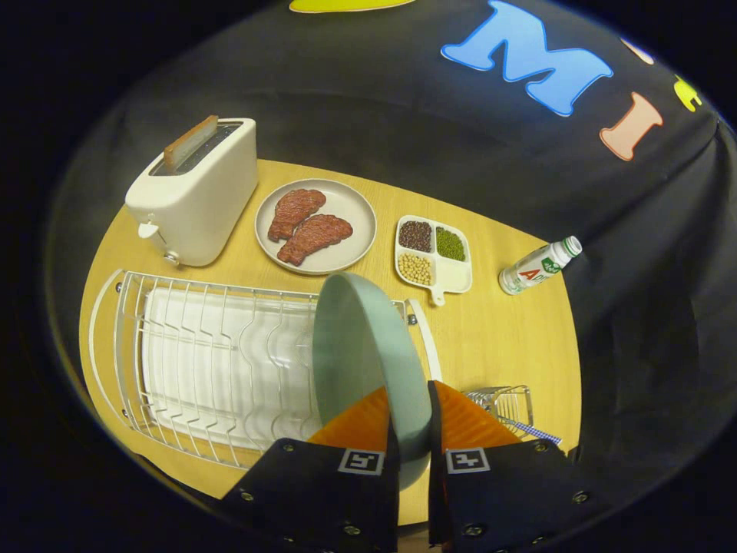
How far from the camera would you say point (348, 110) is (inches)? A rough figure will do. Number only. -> 16
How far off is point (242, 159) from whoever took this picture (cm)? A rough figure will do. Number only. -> 30
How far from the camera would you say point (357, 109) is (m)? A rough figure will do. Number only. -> 0.41
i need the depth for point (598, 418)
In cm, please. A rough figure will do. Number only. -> 50
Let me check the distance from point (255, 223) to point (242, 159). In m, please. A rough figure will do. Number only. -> 0.12
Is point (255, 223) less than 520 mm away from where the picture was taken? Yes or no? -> yes
